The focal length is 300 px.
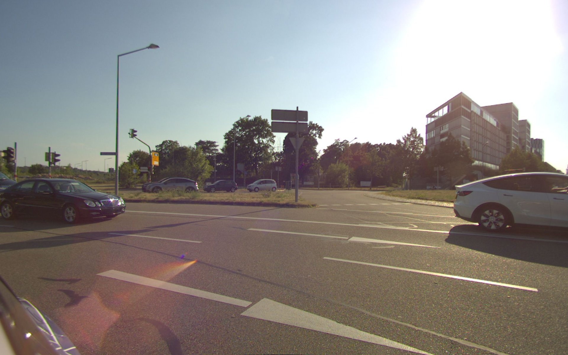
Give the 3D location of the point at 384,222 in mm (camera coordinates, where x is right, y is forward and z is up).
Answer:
(3590, 10123, -1549)

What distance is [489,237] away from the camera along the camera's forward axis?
7781mm

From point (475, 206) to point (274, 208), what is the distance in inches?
345

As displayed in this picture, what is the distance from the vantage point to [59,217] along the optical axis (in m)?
9.73

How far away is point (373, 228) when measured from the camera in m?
9.07

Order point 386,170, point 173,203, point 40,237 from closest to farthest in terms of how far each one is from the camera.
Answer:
point 40,237 < point 173,203 < point 386,170

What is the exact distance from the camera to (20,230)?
8.78 meters

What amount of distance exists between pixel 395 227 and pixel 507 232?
298 centimetres

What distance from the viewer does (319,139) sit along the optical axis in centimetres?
7102

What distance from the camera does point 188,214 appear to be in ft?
41.6

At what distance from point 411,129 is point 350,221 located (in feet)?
201

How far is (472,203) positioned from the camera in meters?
8.26

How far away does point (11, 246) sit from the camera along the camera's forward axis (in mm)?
6776

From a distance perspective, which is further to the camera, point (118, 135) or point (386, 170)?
point (386, 170)

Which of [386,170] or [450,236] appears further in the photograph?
[386,170]

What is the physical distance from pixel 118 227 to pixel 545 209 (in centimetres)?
1205

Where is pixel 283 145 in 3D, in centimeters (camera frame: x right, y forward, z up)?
(108, 7775, 797)

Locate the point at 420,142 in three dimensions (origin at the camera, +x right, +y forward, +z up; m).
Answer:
(29.95, 62.60, 7.06)

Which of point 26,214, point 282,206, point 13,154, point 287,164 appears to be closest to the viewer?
point 26,214

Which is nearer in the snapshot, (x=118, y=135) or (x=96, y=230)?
(x=96, y=230)

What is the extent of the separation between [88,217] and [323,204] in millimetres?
12490

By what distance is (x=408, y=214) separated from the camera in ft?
41.7

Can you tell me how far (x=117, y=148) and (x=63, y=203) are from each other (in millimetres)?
11401
